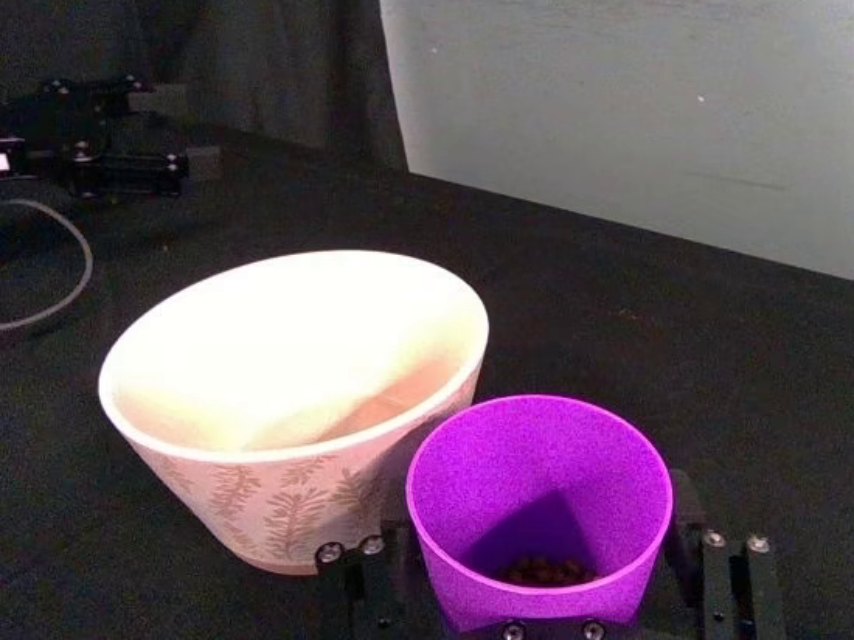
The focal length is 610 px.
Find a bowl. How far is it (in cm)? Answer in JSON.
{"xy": [281, 502], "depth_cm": 17.4}
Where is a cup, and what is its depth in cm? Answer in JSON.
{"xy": [536, 502], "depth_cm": 16.5}
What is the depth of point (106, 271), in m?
0.440
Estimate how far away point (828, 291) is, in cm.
38.3
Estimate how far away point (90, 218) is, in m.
0.518
